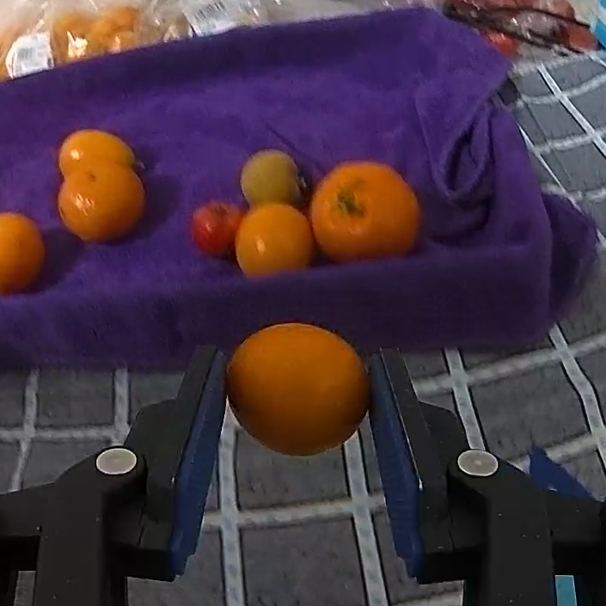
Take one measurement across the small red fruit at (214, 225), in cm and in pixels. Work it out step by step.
Real size ≈ 2.4 cm
Edge pixels: (207, 256), (221, 202)
Size in pixels = √((221 − 207)² + (256 − 202)²) = 56 px
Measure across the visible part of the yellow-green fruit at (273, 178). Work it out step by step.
Real size ≈ 2.7 cm
Edge pixels: (239, 180), (300, 177)
Size in pixels = √((300 − 239)² + (180 − 177)²) = 61 px
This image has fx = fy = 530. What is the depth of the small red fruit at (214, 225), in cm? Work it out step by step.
Depth = focal length × real size ÷ size in pixels = 530 × 2.4 ÷ 56 = 22.7 cm
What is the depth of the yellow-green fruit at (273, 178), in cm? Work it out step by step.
Depth = focal length × real size ÷ size in pixels = 530 × 2.7 ÷ 61 = 23.5 cm
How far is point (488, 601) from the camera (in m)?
0.05
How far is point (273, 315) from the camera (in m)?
0.18
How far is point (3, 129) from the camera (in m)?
0.32
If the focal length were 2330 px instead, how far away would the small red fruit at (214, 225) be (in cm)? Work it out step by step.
Depth = focal length × real size ÷ size in pixels = 2330 × 2.4 ÷ 56 = 99.9 cm
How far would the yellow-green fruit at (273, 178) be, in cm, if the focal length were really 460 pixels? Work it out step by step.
Depth = focal length × real size ÷ size in pixels = 460 × 2.7 ÷ 61 = 20.4 cm
